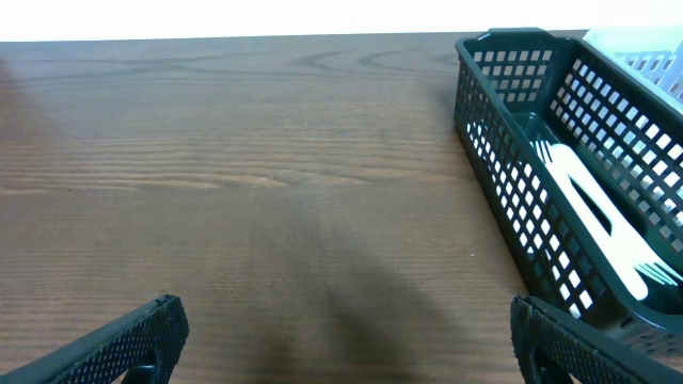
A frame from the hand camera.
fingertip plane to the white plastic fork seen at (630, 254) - 14 cm.
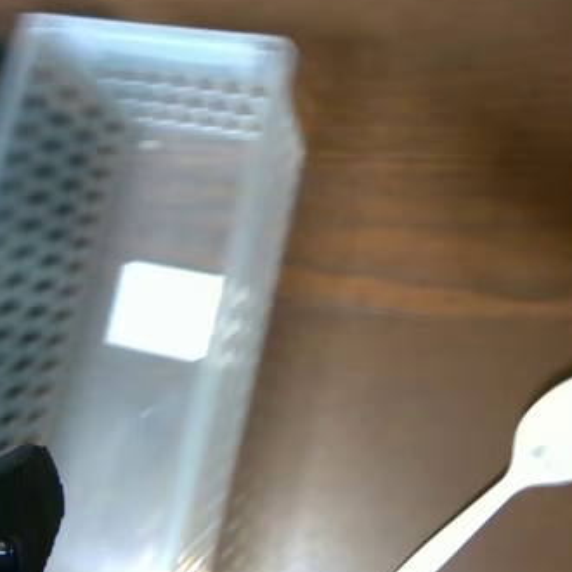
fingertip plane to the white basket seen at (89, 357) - 19 cm.
